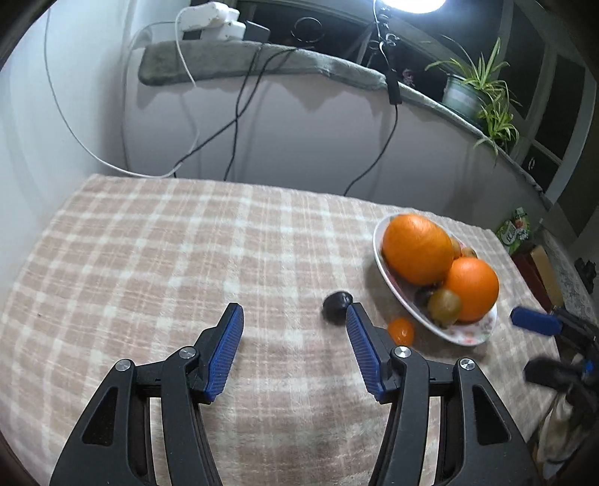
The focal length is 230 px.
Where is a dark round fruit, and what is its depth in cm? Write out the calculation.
Pixel: (337, 303)
Endpoints: (330, 322), (342, 290)
Apparent size = √((342 − 330)² + (322 − 290)²) = 34 px
True size ≈ 2.7 cm
Distance from the camera = focal length × true size ÷ apparent size = 230 × 2.7 ÷ 34 = 18.3 cm
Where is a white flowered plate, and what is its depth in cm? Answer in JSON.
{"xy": [473, 337], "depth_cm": 15.4}
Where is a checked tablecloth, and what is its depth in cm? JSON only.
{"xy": [169, 261], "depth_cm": 18.0}
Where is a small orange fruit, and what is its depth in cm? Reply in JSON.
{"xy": [401, 331], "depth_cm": 16.2}
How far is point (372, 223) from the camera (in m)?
0.289
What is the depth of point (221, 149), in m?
0.391
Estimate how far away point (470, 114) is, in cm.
38.3
